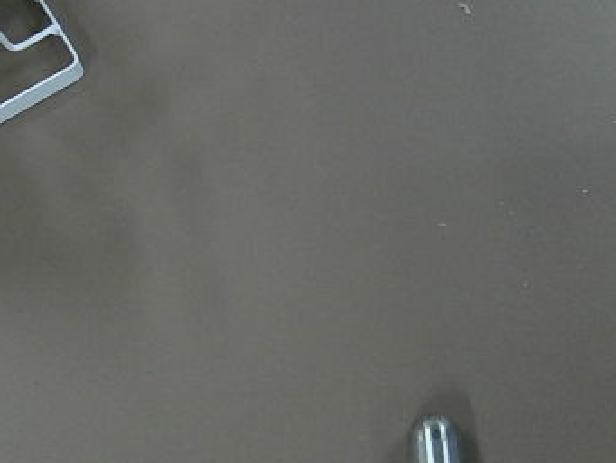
Q1. i need the depth for the spot at (20, 395)
[m]
A1. Close to 0.393 meters.

Q2. depth of the spot at (396, 156)
[m]
A2. About 0.434 meters.

Q3. dist the spot at (508, 270) to the spot at (560, 120) in m?
A3. It's about 0.087 meters.

Q4. Along the viewing direction, how far away is the spot at (49, 373) in m?
A4. About 0.396 meters from the camera.

Q5. What's the z-distance of the spot at (508, 270) from the camera in m?
A5. The depth is 0.419 meters.

